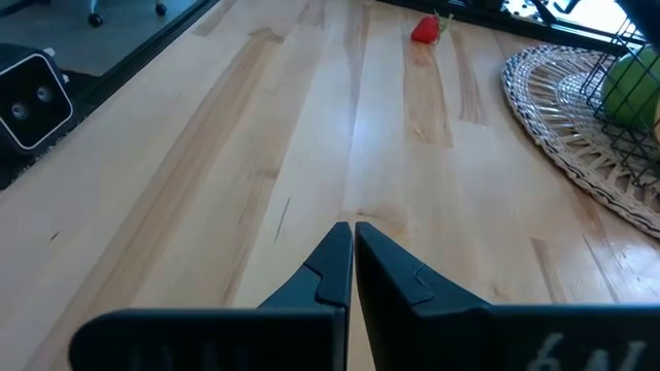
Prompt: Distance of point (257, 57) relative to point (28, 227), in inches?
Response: 9.2 in

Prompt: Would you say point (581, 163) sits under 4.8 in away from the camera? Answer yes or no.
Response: no

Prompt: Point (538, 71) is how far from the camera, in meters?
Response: 0.392 m

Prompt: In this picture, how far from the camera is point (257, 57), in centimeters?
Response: 32.9 cm

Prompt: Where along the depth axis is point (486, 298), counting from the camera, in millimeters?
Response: 188 mm

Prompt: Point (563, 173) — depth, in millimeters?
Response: 281 mm

